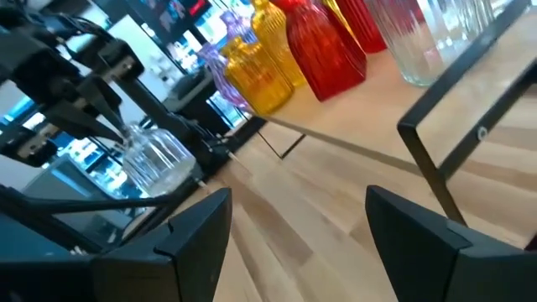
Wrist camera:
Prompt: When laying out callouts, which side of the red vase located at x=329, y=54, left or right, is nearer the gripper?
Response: Left.

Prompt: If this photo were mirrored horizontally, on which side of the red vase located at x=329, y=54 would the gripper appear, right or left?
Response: Right.

